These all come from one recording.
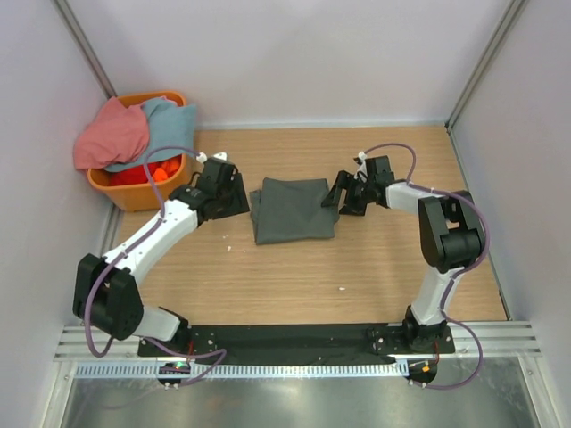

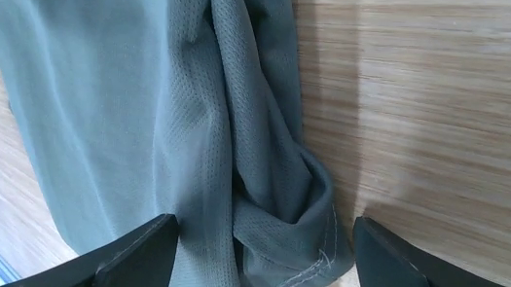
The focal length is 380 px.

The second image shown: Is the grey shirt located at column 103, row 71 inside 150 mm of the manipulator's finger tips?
yep

